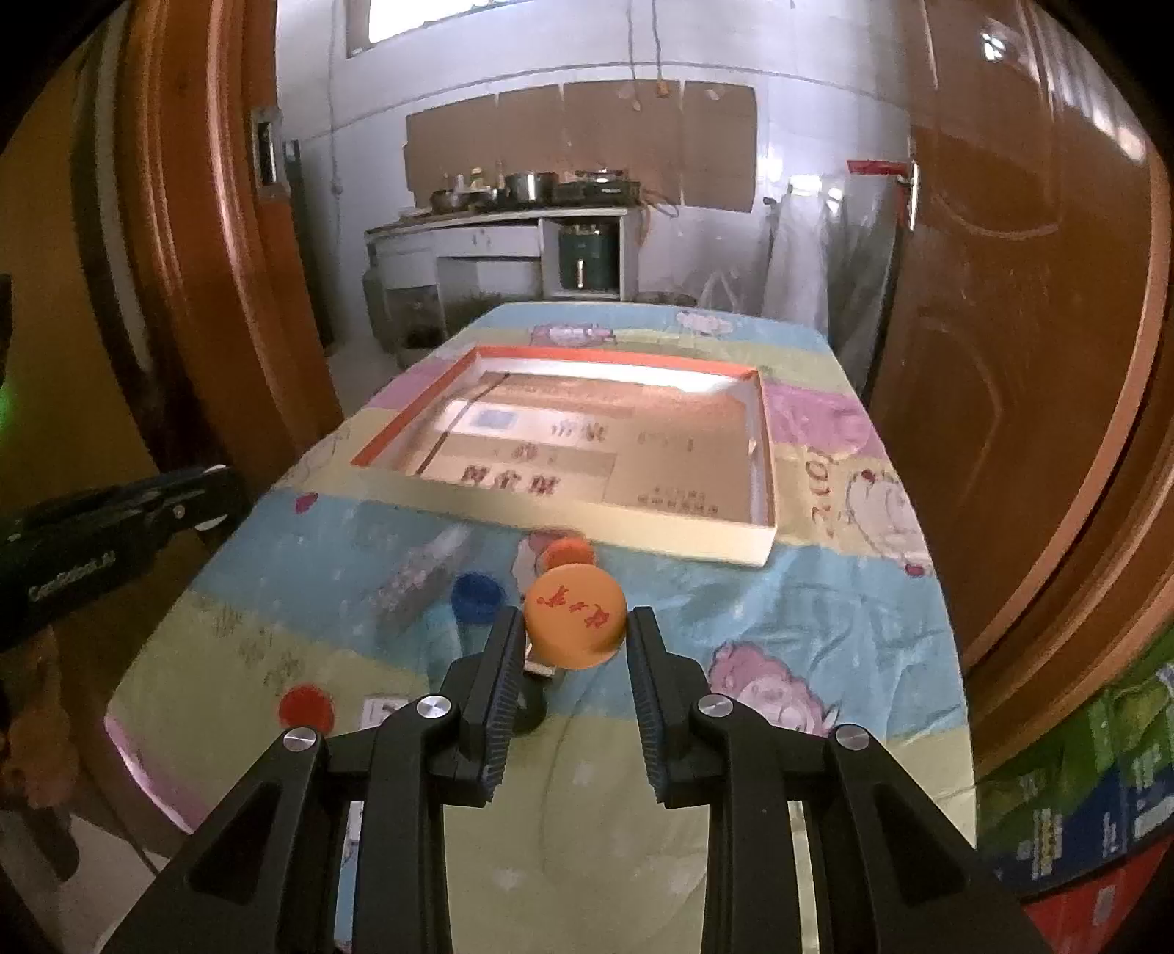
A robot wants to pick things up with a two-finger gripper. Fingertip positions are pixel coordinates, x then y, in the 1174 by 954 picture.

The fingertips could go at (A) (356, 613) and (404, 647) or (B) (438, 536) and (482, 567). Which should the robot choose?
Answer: B

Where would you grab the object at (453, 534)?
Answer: [[370, 598], [484, 567]]

